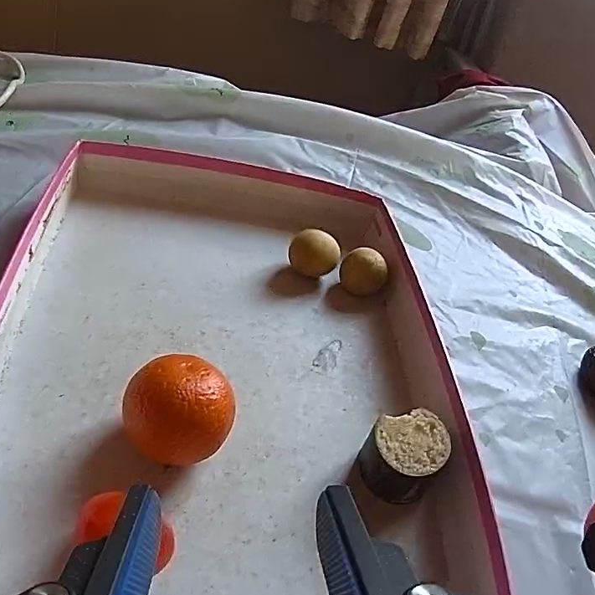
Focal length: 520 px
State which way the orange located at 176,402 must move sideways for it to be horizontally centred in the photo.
right
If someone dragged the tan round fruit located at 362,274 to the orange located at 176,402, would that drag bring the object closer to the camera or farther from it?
closer
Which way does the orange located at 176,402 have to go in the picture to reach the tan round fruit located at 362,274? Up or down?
up
